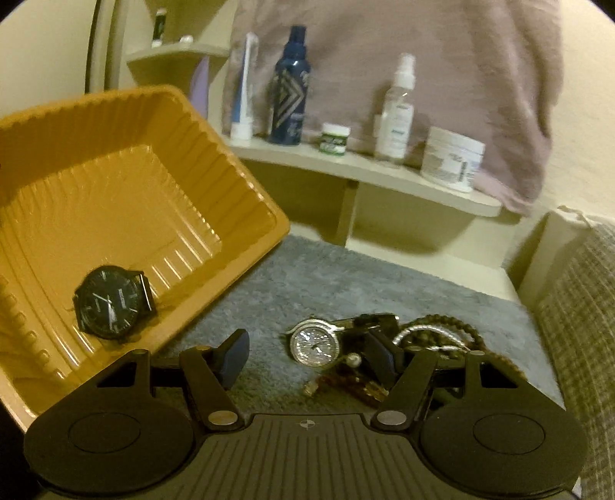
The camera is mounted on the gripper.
Depth comparison of the point at x=252, y=262 and the point at x=148, y=70: the farther is the point at x=148, y=70.
Depth comparison of the point at x=535, y=347 and the point at x=548, y=227: the farther is the point at x=548, y=227.
Depth comparison of the point at x=139, y=166 and the point at x=439, y=343: the farther is the point at x=139, y=166.
Going straight from the point at x=535, y=347 to the point at x=139, y=166 covers 44.9 centimeters.
The point at x=272, y=327 appears at a camera distance of 20.9 centimeters.
Between the point at x=548, y=227 and the point at x=148, y=70, the distance is 64.0 centimeters.
The estimated distance from the point at x=272, y=327 to the point at x=252, y=262 is 5.4 centimeters.
